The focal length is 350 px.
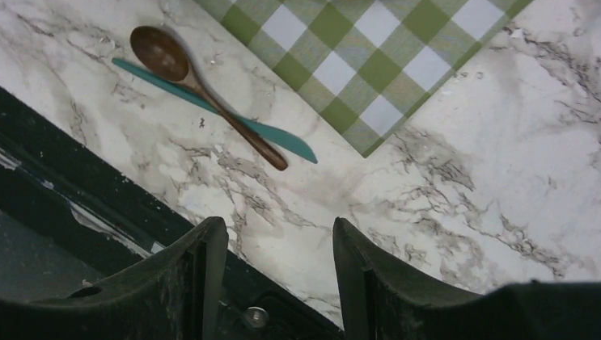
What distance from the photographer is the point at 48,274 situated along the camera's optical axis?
38.1cm

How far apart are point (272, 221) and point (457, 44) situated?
0.714 ft

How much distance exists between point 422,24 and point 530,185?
17.5 centimetres

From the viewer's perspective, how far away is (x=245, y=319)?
0.392 meters

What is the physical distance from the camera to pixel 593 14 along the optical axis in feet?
0.858

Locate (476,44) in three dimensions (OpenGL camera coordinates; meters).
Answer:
(0.127, 0.091, -0.259)

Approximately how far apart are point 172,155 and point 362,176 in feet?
0.574

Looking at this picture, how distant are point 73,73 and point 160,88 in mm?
76

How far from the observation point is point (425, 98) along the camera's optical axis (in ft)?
0.894

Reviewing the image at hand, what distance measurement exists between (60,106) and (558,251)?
48.6 centimetres

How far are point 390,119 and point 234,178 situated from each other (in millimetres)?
148

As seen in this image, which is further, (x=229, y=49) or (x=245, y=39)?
(x=229, y=49)

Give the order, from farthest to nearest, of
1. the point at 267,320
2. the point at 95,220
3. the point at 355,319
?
the point at 267,320
the point at 95,220
the point at 355,319

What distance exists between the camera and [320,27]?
0.869 feet

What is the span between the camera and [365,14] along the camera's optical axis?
26.3cm

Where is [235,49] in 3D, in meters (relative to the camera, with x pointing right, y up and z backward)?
(-0.052, 0.096, -0.281)

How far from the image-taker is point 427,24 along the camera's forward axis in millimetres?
262

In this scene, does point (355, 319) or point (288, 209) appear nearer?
point (355, 319)

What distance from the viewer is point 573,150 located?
0.991 ft

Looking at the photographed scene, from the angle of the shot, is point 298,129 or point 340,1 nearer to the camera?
point 340,1

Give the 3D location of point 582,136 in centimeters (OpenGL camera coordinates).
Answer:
(23.5, 2.8, -29.7)

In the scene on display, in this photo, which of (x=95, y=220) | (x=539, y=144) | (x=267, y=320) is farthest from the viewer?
(x=267, y=320)

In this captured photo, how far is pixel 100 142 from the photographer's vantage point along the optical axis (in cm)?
31.8
